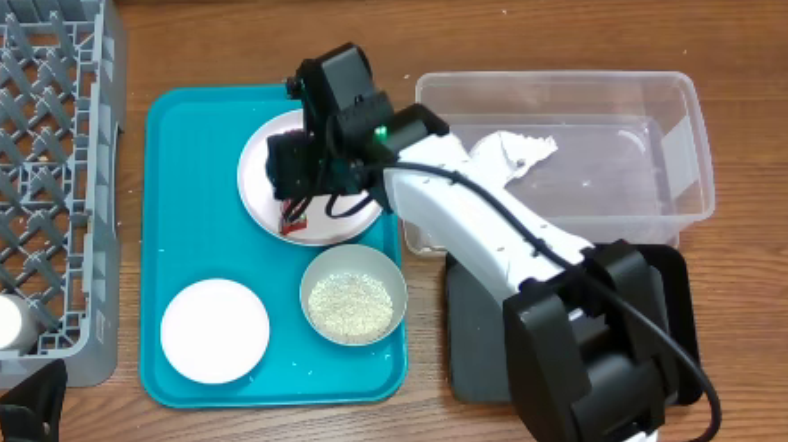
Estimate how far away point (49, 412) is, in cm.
45.0
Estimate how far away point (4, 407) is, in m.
0.393
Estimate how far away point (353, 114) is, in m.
0.708
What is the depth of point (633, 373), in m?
0.528
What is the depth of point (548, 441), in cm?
54.8
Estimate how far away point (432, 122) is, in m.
0.660
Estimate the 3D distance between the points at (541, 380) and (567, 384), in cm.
1.8
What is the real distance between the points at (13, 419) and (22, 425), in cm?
0.5
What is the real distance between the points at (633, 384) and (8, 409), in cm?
38.4
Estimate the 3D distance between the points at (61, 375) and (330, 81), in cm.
36.9
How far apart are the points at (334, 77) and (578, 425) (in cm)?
35.3
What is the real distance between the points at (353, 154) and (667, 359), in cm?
28.6
